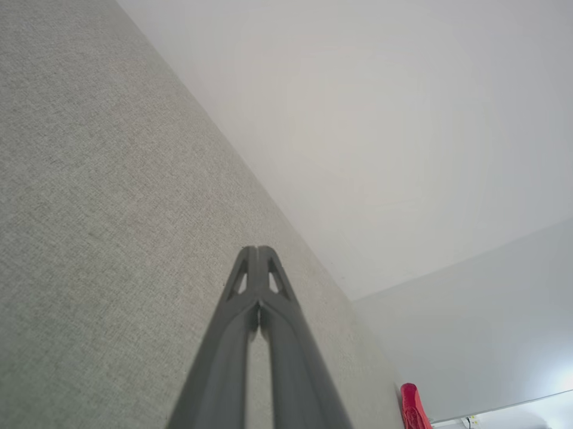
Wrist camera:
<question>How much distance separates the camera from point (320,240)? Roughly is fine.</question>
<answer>790 millimetres</answer>
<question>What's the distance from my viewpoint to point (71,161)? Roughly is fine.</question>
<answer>178 millimetres</answer>
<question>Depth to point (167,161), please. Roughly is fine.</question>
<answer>264 millimetres</answer>
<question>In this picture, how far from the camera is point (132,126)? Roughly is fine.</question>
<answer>245 millimetres</answer>
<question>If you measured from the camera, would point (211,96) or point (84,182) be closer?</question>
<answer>point (84,182)</answer>
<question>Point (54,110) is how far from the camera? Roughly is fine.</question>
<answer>183 millimetres</answer>
